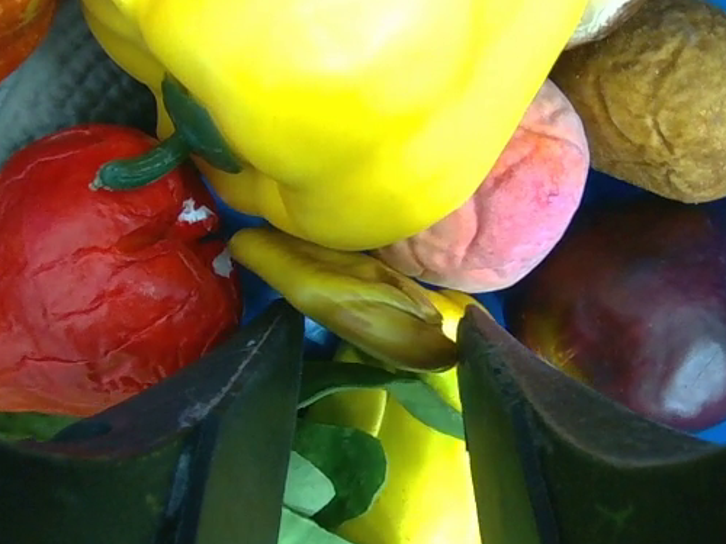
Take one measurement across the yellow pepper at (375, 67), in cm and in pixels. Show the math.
Real span: about 7.7 cm
Endpoints: (122, 67), (549, 67)
Span in the image = 549 - 122 = 427 px
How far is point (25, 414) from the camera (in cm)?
13.1
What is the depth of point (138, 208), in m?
0.112
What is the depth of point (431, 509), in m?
0.168
